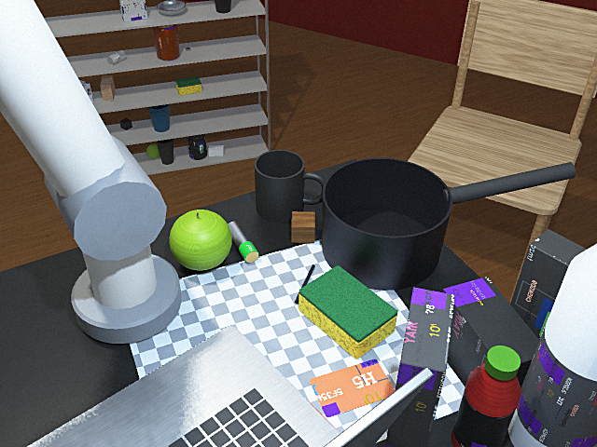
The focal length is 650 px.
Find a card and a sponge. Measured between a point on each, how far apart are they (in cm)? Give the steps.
Card: pixel (352, 387), depth ≈ 74.1 cm
Sponge: pixel (347, 311), depth ≈ 77.9 cm
Difference in the image plane ≈ 8.1 cm
Depth difference = 77.9 − 74.1 = 3.8 cm
Distance = √(difference in the image plane² + depth difference²) = √(8.1² + 3.8²) = 8.9 cm
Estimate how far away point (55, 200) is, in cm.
70.1
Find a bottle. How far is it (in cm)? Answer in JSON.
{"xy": [489, 400], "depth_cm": 61.1}
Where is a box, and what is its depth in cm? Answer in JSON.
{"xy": [417, 356], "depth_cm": 54.8}
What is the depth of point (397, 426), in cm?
60.1
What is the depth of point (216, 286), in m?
0.860
